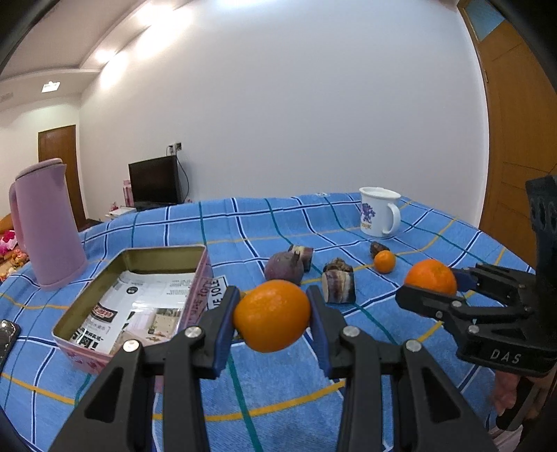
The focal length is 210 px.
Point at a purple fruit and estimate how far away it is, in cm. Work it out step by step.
Location: (285, 266)
Edges: (266, 263), (303, 269)
Apparent size = √((303 − 266)² + (269 − 263)²) = 37 px
True size ≈ 4.7 cm
Distance from the camera = focal length × true size ÷ apparent size = 210 × 4.7 ÷ 37 = 26.7 cm
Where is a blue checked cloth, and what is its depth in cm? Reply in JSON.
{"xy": [273, 402], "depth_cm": 12.9}
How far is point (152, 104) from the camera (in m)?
1.596
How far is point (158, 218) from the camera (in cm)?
41.7
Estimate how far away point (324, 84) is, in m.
1.094
